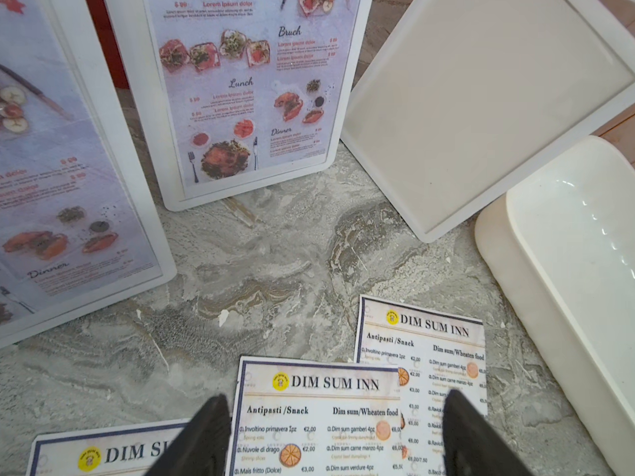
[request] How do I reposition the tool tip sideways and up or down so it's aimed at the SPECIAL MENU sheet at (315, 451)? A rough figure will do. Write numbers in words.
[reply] two centimetres left; eighteen centimetres down
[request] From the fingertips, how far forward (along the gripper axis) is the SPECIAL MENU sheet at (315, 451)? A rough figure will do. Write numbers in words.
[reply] nine centimetres
